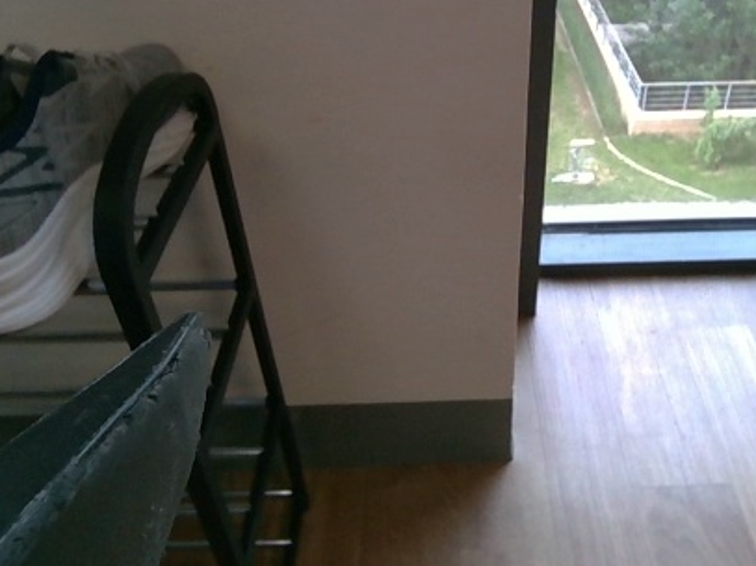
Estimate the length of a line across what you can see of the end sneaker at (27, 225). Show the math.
Actual span ≈ 14.6 cm
Opposite edges: (19, 63), (33, 324)
Span in pixels = √((33 − 19)² + (324 − 63)²) = 261 px
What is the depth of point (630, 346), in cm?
103.4
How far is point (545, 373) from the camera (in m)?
0.999
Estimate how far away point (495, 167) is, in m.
0.620
